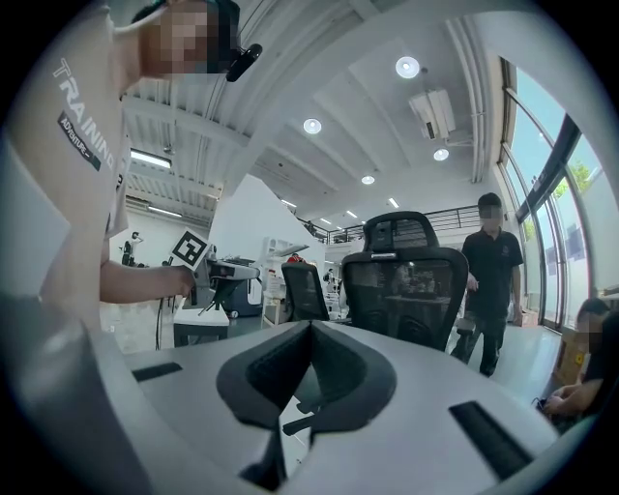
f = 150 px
(1) Find the depth of point x=275, y=309. [centimeters] Reply in plain English.
Solution: Approximately 131 centimeters.
(2) What's the camera's distance to point x=248, y=324, in centimeters? Reply in plain English.
Solution: That's 199 centimeters.
(3) Check if point x=433, y=207 is closer to camera than point x=252, y=134.
Solution: nope
(4) depth from camera for point x=249, y=124
[centimeters] Reply in plain English.
Solution: 141 centimeters.
(5) how far point x=433, y=207 from point x=275, y=309
[centimeters] Reply in plain English.
Solution: That's roughly 613 centimeters.
(6) From this vantage point, how far off is point x=236, y=119, in centimeters? Reply in plain English.
Solution: The depth is 132 centimeters.
(7) From the viewpoint of this shot, is point x=241, y=288 under 300 centimeters away?
Solution: yep
